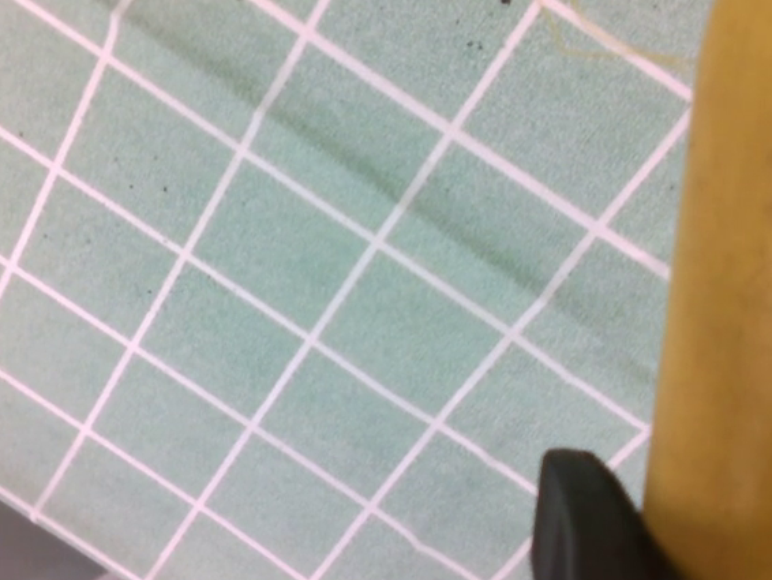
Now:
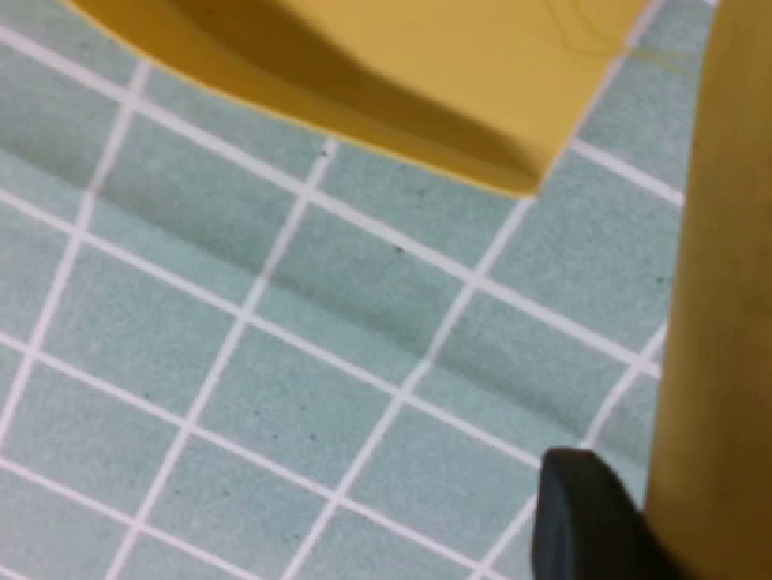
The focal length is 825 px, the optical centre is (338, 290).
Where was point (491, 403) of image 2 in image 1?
[319, 164]
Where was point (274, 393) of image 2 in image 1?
[130, 140]
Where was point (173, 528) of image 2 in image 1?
[42, 273]
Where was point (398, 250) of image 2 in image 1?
out of view
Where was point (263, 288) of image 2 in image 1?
[121, 29]
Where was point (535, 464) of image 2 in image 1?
[357, 231]
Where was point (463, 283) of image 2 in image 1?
[295, 36]
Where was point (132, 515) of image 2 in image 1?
[7, 255]
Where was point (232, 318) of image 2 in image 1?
[94, 59]
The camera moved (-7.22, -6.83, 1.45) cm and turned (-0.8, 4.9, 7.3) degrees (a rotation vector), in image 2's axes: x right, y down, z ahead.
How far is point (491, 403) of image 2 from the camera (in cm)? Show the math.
Same point in image 1: (319, 164)
Lens distortion: small
Without the rotation = (319, 164) rotated by (0.8, -4.9, -7.3) degrees = (231, 159)
Disparity in x = 231 − 491 = -260 px
Pixels from centre = 231 − 338 = -107 px
Depth = (focal length × move right − pixels from centre × move ahead) / disparity = (825 × (-7.22) − (-107) × 1.45) / (-260) = (-5956.5 − (-155.15)) / (-260) = -5801.35 / (-260) = 22.3 cm
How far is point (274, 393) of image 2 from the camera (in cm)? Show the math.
Same point in image 1: (130, 140)
Lens distortion: small
Without the rotation = (130, 140) rotated by (0.8, -4.9, -7.3) degrees = (34, 157)
Disparity in x = 34 − 274 = -240 px
Pixels from centre = 34 − 338 = -304 px
Depth = (focal length × move right − pixels from centre × move ahead) / disparity = (825 × (-7.22) − (-304) × 1.45) / (-240) = (-5956.5 − (-440.8)) / (-240) = -5515.7 / (-240) = 23.0 cm
